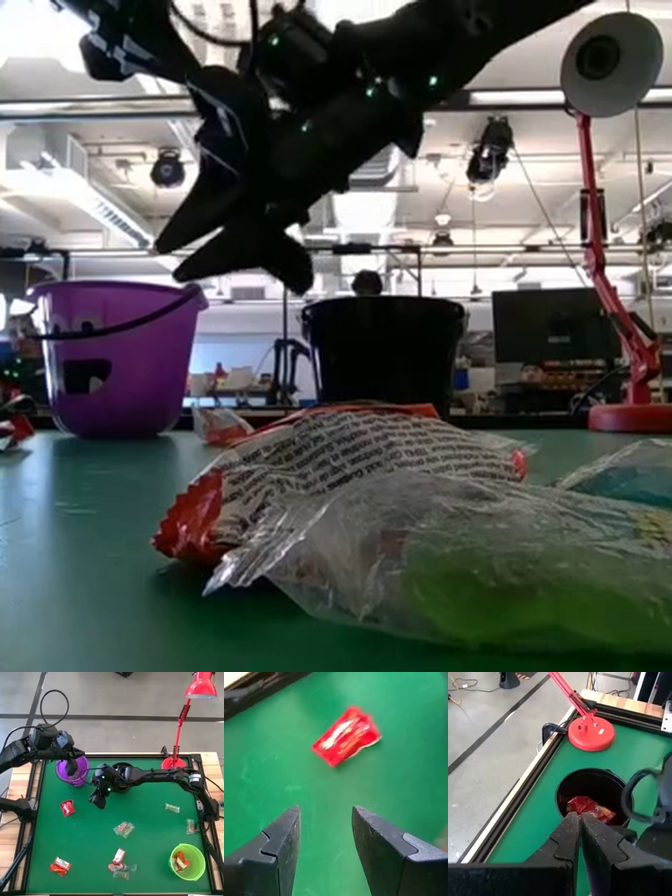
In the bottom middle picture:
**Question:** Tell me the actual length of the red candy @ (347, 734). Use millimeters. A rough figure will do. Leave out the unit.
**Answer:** 79

